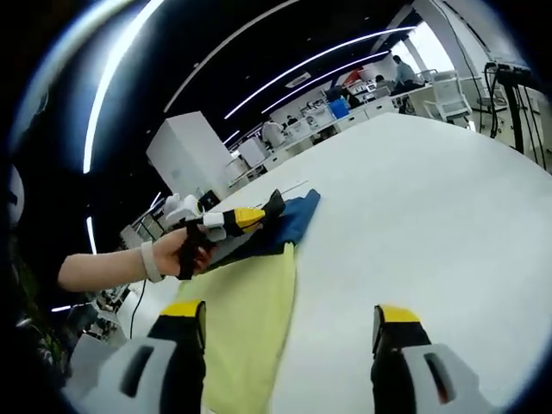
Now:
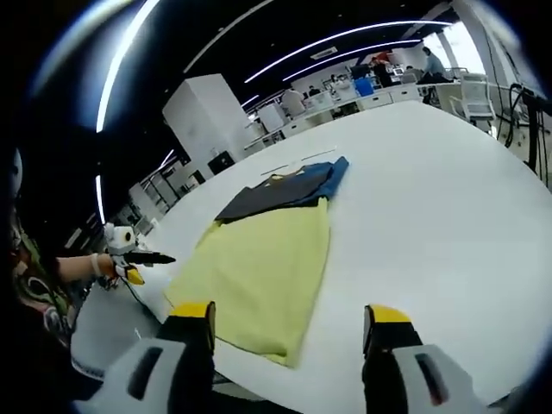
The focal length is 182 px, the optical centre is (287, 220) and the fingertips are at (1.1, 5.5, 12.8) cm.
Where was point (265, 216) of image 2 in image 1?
[233, 266]
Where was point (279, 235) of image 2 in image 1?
[243, 290]
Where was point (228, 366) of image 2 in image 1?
out of view
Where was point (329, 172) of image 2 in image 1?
[299, 210]
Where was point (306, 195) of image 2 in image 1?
[272, 241]
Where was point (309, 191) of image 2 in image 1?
[276, 236]
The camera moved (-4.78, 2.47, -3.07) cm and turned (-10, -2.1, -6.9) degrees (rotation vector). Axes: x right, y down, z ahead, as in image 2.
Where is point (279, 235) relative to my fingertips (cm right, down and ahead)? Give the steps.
Same point in image 1: (243, 290)
Lens distortion: too large to triangulate
Depth ≈ 28.6 cm
Right of the camera = (x - centre x) · depth / focal length = (279 - 287) · 28.6 / 182 = -1.3 cm
Down from the camera = (y - centre y) · depth / focal length = (235 - 220) · 28.6 / 182 = 2.4 cm
Offset = (right, down, depth) - fingertips = (-1.3, 2.4, 28.6) - (1.1, 5.5, 12.8) = (-2.4, -3.1, 15.8) cm
Would the fingertips close on that exact spot? no
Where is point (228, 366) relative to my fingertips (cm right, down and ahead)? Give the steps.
Same point in image 1: out of view, so can't triangulate
Depth ≈ 13.7 cm
Right of the camera ≈ -6.1 cm
Down from the camera ≈ 15.2 cm
Offset = (right, down, depth) - fingertips = (-6.1, 15.2, 13.7) - (1.1, 5.5, 12.8) = (-7.2, 9.7, 0.9) cm
Would the fingertips close on that exact spot? no
